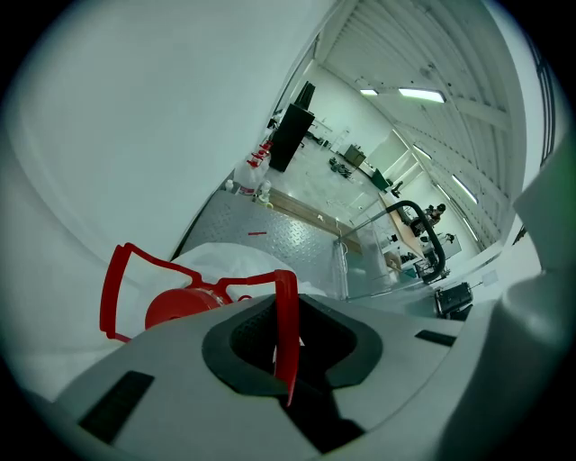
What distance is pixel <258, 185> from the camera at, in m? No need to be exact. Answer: Its depth is about 1.36 m.
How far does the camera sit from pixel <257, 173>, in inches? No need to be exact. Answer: The depth is 50 in.
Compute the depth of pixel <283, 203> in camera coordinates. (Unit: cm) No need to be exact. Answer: Looks like 165 cm.
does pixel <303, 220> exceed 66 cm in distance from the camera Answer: yes
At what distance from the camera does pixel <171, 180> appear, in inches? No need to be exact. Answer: It's 15 in away.
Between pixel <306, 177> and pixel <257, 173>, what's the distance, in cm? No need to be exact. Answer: approx 159 cm
